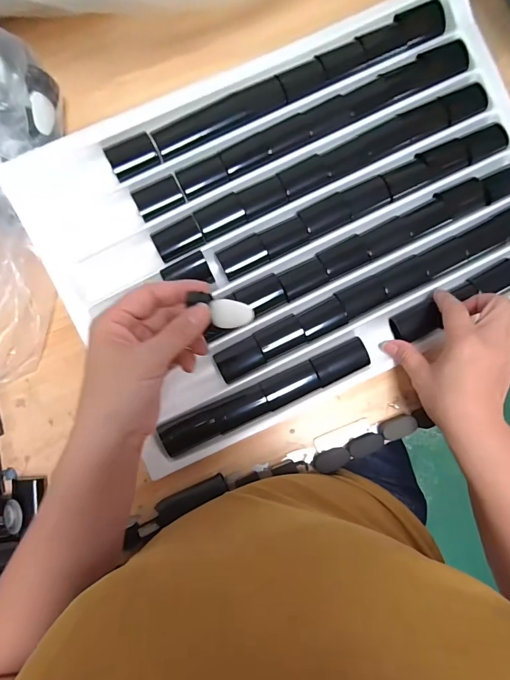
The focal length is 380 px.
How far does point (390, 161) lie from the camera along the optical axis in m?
0.426

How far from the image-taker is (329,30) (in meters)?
0.466

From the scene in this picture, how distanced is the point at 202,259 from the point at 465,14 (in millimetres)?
374

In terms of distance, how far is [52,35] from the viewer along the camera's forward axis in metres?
0.443

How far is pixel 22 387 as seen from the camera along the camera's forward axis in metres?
0.395

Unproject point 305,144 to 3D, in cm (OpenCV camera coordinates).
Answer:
(5.4, -18.9, 42.9)

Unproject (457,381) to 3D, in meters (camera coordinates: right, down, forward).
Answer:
(0.178, 0.041, 0.325)

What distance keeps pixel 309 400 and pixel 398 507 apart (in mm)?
139

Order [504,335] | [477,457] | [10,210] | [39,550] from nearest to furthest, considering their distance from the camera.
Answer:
[39,550], [477,457], [504,335], [10,210]

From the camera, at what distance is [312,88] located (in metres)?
0.437

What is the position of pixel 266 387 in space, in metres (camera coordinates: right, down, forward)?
(0.014, 0.054, 0.389)

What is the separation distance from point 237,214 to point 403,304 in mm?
193

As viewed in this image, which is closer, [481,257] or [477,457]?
[477,457]

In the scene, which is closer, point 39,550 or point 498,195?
point 39,550

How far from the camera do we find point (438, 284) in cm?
40.1

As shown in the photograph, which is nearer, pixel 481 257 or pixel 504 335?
pixel 504 335

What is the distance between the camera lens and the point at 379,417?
399 mm

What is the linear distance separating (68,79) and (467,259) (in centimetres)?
44.7

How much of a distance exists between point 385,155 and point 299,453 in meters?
0.320

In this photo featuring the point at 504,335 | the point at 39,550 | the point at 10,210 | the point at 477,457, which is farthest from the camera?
the point at 10,210

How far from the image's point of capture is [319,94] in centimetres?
43.6

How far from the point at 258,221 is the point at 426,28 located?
0.271 m

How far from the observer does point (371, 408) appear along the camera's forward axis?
39.9 centimetres
